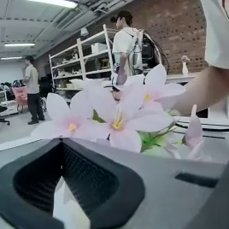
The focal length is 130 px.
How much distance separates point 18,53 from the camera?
13.238 feet

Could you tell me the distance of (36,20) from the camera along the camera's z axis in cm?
270.9

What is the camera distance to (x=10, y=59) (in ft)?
12.94

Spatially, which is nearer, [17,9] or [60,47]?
[17,9]

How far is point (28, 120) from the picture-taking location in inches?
113.41

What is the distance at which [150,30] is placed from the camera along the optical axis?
2.61m

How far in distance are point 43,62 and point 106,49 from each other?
356.4cm

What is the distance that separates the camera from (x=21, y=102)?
350.5cm

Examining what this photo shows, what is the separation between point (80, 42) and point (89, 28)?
2.859 feet

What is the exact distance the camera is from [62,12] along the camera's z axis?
2.68 m

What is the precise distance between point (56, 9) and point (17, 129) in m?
3.33

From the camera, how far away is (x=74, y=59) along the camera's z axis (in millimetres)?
3617

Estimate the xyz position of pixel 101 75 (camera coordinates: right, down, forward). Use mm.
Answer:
(-339, -1099, 3669)

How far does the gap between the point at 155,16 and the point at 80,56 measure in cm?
209.5

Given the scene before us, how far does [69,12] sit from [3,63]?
3.77 metres

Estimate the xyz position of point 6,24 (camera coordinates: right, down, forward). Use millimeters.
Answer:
(-2881, -2473, 2125)

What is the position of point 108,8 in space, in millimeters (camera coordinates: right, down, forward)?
(58, -2555, 2624)

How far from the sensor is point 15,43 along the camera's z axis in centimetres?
322.0

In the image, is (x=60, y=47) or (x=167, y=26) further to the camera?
(x=60, y=47)

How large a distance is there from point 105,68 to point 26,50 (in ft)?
13.42
